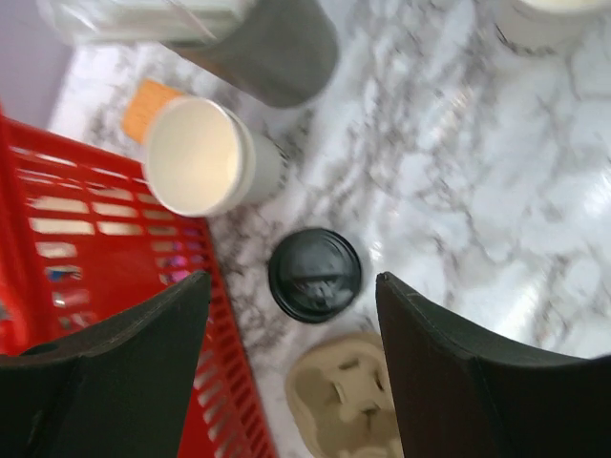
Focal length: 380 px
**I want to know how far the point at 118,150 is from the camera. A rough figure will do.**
Approximately 46 cm

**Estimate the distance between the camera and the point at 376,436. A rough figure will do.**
Approximately 32 cm

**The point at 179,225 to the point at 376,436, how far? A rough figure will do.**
Approximately 26 cm

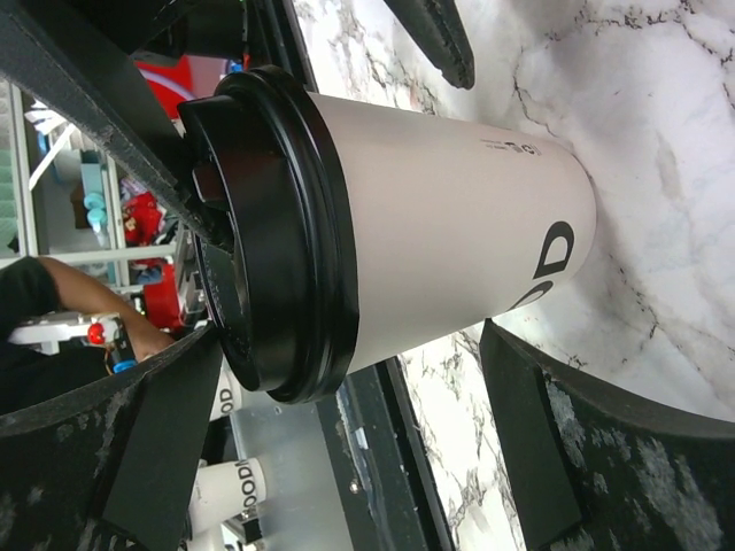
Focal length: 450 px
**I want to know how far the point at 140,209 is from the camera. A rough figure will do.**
Approximately 200 cm

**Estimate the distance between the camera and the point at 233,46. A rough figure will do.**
Approximately 41 cm

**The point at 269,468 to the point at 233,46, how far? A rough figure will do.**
Approximately 51 cm

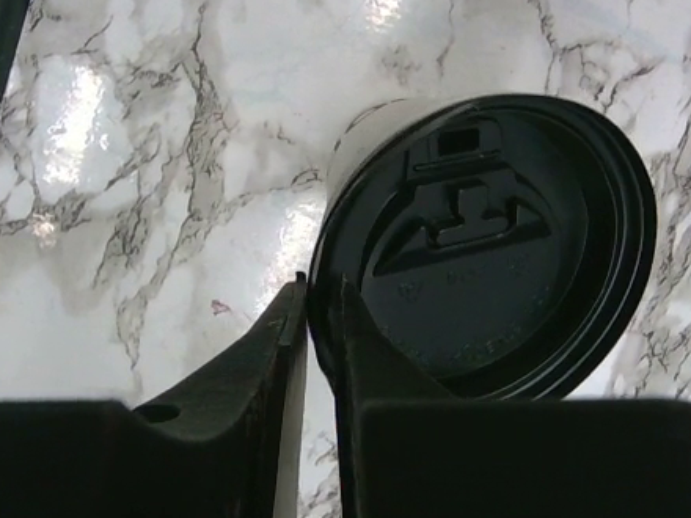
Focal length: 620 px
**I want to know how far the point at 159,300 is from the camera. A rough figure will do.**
Approximately 27 cm

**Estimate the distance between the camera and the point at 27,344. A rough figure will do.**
Approximately 27 cm

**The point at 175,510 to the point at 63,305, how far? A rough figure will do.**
Approximately 24 cm

